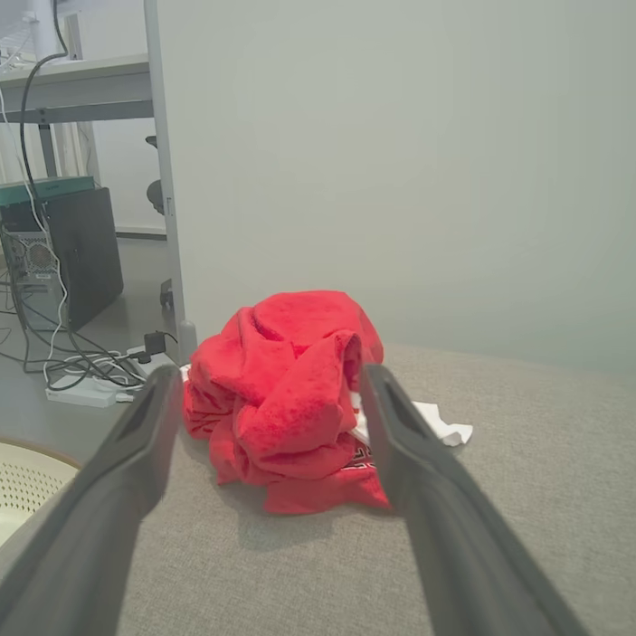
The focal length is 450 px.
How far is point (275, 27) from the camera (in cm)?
70.8
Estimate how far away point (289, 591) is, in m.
0.237
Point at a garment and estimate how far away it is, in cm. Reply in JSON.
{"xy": [282, 398], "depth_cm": 24.9}
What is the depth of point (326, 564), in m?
0.249
